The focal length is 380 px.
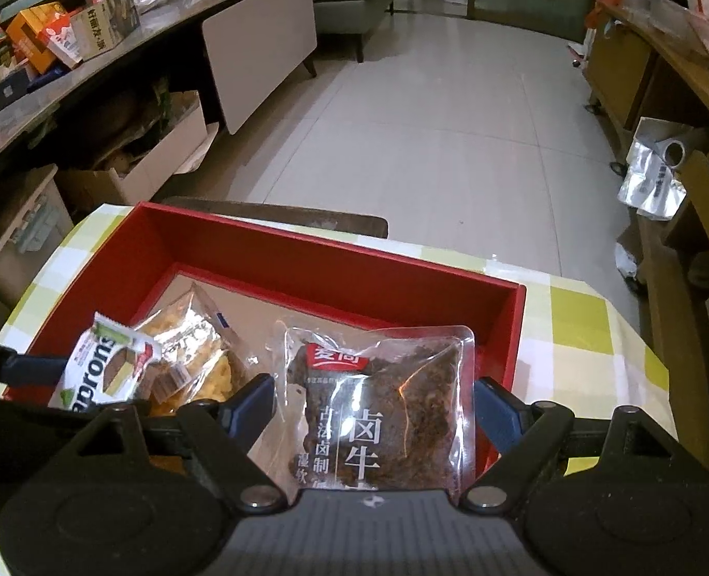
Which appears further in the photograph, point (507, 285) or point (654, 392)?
point (654, 392)

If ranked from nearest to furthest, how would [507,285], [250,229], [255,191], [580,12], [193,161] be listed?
[507,285], [250,229], [193,161], [255,191], [580,12]

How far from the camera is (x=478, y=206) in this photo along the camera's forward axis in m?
0.738

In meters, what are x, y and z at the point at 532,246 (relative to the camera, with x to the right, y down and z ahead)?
(0.334, -0.079, 0.670)

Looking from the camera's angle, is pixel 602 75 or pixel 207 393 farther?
pixel 602 75

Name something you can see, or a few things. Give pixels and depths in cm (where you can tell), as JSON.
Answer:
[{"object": "cluttered counter", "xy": [59, 36]}, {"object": "wafer pack", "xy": [105, 373], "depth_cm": 17.9}]

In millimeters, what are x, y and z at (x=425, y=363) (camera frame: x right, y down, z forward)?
(26, 28, 138)

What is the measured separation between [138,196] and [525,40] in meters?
1.871

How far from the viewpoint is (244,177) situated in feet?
2.734

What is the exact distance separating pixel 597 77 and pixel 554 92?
0.789ft

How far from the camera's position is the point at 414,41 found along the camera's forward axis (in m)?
1.398

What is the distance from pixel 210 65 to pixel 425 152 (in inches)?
20.31

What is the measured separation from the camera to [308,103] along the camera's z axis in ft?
3.406

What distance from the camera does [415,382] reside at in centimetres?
13.5

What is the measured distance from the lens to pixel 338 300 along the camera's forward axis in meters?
0.263

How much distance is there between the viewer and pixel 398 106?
1005 millimetres

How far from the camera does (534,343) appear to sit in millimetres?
252

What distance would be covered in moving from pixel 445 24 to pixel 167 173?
171.2cm
